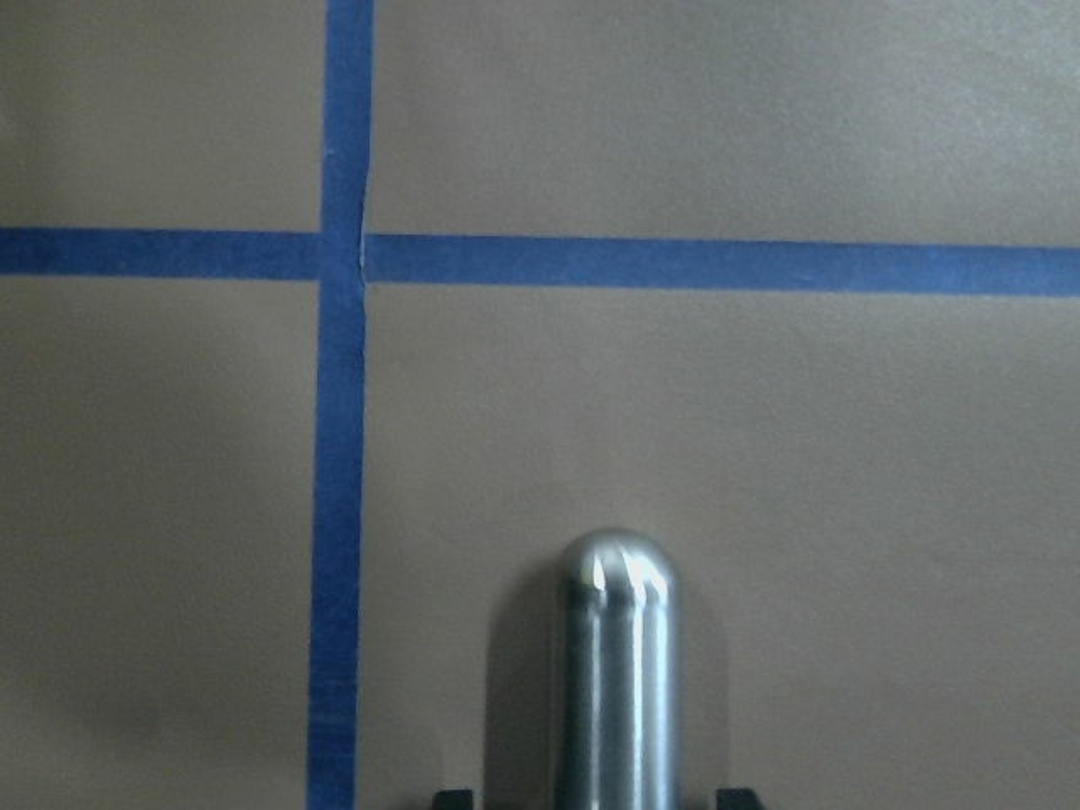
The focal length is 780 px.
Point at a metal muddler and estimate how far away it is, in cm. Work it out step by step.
Position in the image: (616, 675)
Endpoints: (557, 669), (677, 671)
Span in pixels = √((677 - 557)² + (671 - 669)²) = 120 px
Actual span ≈ 2.3 cm
Distance from the camera = focal length · actual span / span in pixels = 780 · 2.3 / 120 = 14.9 cm
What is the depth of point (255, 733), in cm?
15.8
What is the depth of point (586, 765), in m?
0.146
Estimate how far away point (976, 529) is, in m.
0.155
